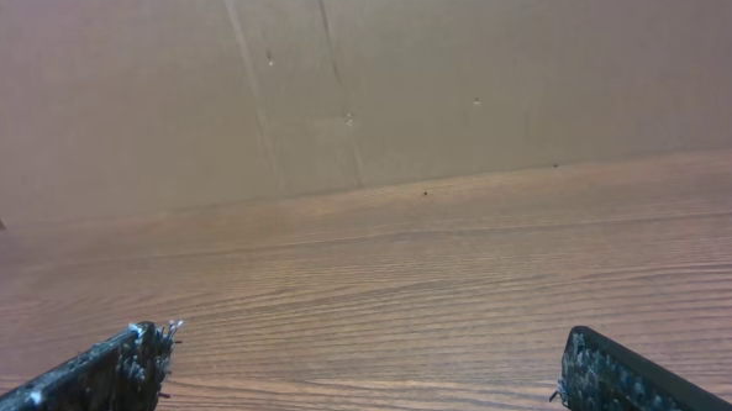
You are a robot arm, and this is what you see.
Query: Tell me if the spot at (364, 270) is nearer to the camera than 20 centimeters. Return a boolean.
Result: False
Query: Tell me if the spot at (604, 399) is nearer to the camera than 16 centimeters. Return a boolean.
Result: True
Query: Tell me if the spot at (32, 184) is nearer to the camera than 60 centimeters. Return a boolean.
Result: False
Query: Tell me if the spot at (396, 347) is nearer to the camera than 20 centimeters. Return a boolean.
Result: False
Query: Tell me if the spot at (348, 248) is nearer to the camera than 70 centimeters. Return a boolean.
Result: True
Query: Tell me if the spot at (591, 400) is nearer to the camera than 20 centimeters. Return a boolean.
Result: True
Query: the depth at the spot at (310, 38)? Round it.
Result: Roughly 58 centimeters
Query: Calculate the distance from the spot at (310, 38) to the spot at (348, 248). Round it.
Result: Roughly 31 centimeters
